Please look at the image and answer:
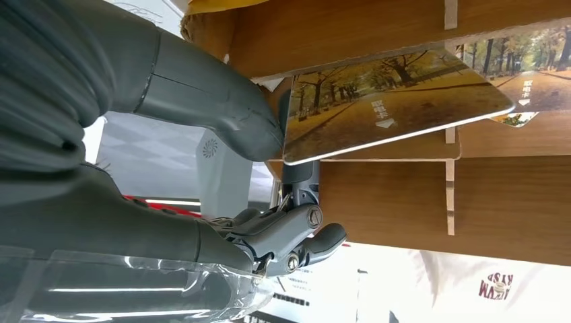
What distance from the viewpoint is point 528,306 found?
2.091 feet

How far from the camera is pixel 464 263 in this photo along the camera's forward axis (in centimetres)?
66.7

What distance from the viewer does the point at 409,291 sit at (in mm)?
701
